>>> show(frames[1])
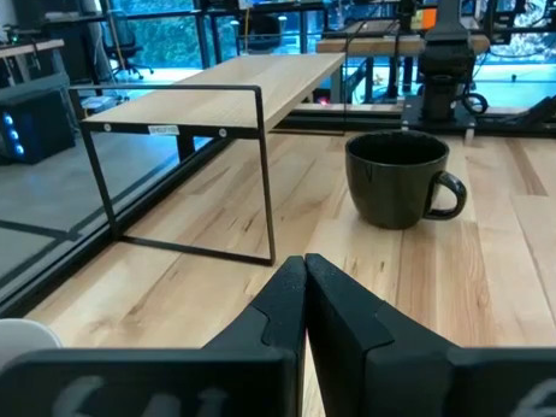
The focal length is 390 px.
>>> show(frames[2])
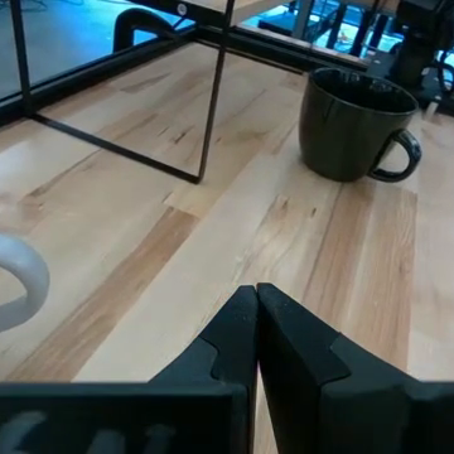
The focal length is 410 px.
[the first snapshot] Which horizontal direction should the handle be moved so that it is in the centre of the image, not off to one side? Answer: left
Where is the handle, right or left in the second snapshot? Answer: right
